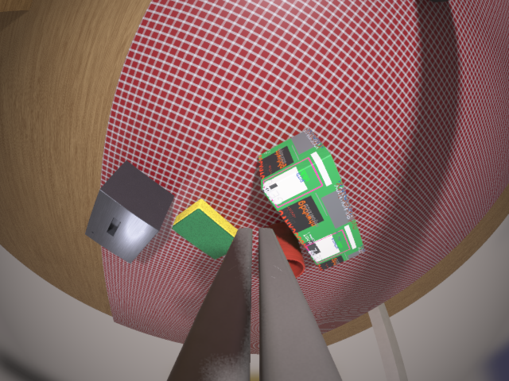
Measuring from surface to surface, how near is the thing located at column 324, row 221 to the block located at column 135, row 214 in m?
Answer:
0.140
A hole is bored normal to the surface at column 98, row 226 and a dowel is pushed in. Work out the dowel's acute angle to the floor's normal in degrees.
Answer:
0
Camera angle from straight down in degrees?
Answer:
35
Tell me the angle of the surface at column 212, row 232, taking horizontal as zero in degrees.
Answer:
0
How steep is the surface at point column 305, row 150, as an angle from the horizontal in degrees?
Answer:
90
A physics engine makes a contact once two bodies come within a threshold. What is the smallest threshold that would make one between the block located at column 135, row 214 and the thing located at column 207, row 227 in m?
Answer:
0.024
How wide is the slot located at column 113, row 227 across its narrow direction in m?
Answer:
0.012
